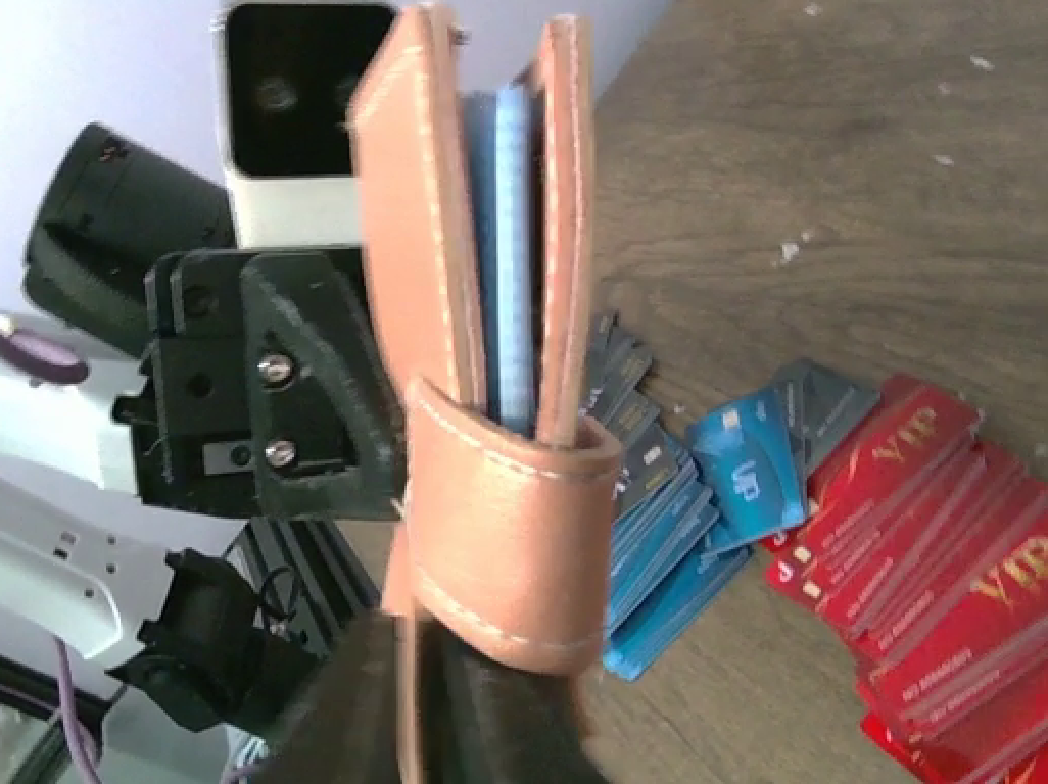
If the goal is to get the blue card at pixel 738,444 nearer the photo's vertical midline, should I tap its left or right side?
Answer:
Right.
Would moving the gripper rightward in the image take it from the blue card at pixel 738,444 toward the red card at pixel 1012,613?
Answer:
Yes.
After turning this image 90 degrees to the right, is the red card at pixel 1012,613 in the bottom or top half?
Answer:
Bottom.
If this scene were split into depth-ordered layers for compositing, would the layer for the red card at pixel 1012,613 sit below the layer for the blue card at pixel 738,444?
Answer:
No.
If the camera moved only as far as the red card at pixel 1012,613 is away, would it still fall short of the blue card at pixel 738,444?
Answer:
Yes.
